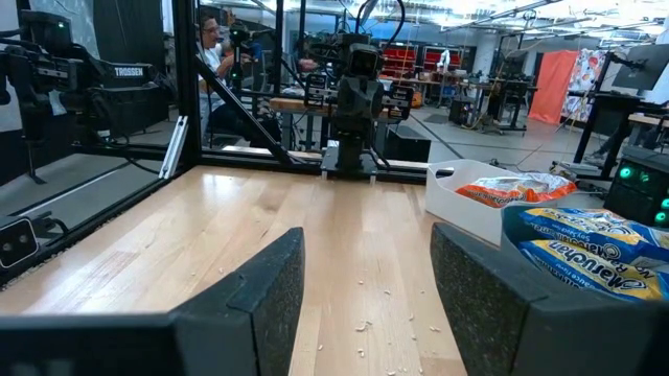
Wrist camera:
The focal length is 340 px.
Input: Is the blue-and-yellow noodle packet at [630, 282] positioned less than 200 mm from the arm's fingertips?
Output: no
